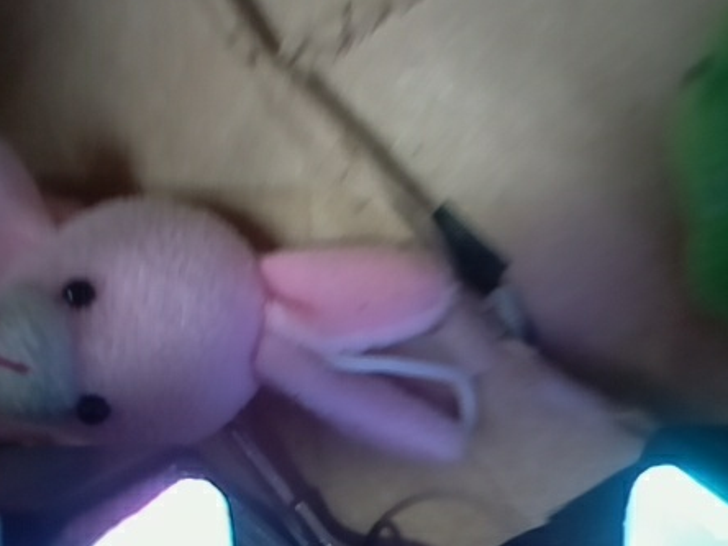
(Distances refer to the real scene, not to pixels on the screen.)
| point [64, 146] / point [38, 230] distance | 1 inch |
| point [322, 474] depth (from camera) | 4 inches |
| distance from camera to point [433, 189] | 3 inches |
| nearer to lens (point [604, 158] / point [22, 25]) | Point [604, 158] |
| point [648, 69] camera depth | 3 inches |
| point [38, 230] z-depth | 3 inches |
